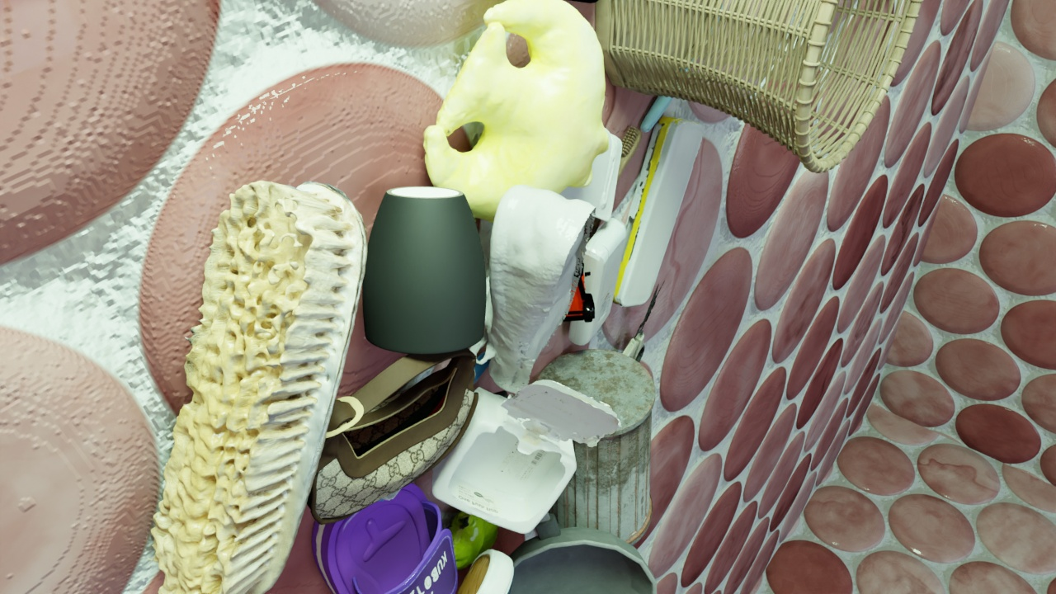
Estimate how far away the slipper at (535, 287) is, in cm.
60.2
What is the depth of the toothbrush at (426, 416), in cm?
64.3
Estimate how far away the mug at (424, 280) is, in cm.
53.1
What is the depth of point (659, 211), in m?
0.798
